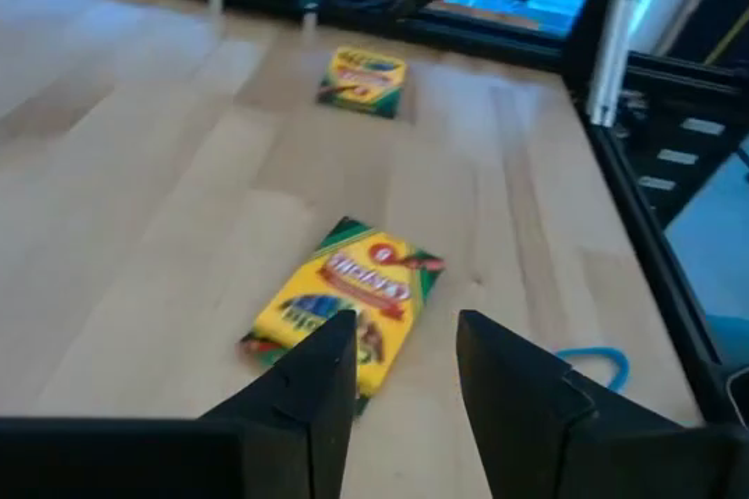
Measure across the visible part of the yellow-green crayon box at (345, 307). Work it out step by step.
Real size ≈ 7.2 cm
Endpoints: (290, 277), (405, 339)
Apparent size = √((405 - 290)² + (339 - 277)²) = 131 px
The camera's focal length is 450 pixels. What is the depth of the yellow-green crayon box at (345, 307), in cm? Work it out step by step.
Distance = focal length × real size / apparent size = 450 × 7.2 / 131 = 24.7 cm
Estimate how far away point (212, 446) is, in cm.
3.5
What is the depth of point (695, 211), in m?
1.863
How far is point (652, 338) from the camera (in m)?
0.276
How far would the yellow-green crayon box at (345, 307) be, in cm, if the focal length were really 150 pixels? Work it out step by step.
Distance = focal length × real size / apparent size = 150 × 7.2 / 131 = 8.2 cm
